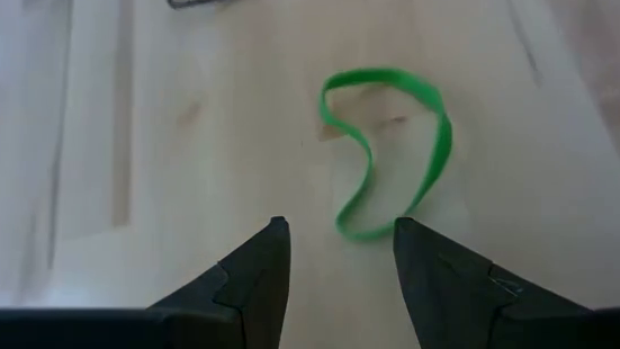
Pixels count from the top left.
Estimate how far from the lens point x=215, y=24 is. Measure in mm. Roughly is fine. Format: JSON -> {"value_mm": 171}
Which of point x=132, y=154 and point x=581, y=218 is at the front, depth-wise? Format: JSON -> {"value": "point x=581, y=218"}
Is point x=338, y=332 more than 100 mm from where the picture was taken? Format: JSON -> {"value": true}
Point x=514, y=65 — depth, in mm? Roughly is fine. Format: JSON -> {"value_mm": 123}
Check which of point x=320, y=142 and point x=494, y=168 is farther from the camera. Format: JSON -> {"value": "point x=320, y=142"}
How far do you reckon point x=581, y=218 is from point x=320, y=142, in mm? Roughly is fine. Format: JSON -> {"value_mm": 86}
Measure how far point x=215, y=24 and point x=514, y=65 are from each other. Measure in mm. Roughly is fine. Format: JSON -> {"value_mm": 129}
